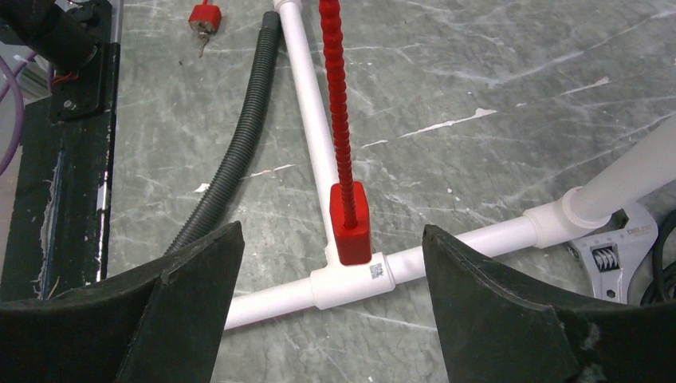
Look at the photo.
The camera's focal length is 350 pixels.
[request] Which is closest to the camera between point 422,281 and point 504,349?
[reply] point 504,349
[request] Depth reading at point 620,53?
[reply] 34.7 cm
[request] point 93,276 vs the adjustable wrench at pixel 614,255, which is further away
[reply] point 93,276
[request] Give me the depth of point 73,47.
[reply] 43.3 cm
[request] Measure the straight-line distance from point 620,53 to the adjustable wrench at pixel 614,255.
[reply] 21.4 cm
[request] For this image, determine the depth of point 227,179.
[reply] 35.0 cm
[request] For this image, determine the depth of point 532,140.
[reply] 33.2 cm
